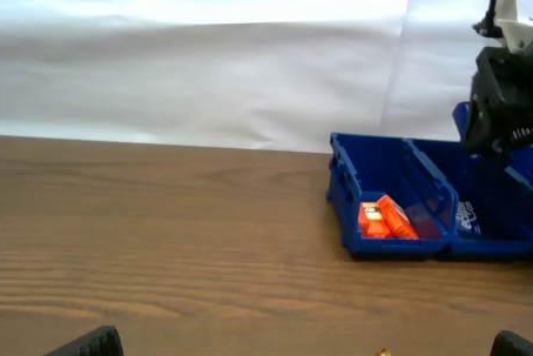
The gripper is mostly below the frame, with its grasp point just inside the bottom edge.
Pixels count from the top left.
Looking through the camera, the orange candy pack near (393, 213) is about 428 mm away.
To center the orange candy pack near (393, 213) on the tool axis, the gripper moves 87 mm right and 118 mm down.
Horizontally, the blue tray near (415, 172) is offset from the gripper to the right.
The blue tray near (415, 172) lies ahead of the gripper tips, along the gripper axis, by 355 mm.
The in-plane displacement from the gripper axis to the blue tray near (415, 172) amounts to 113 mm right and 82 mm down.
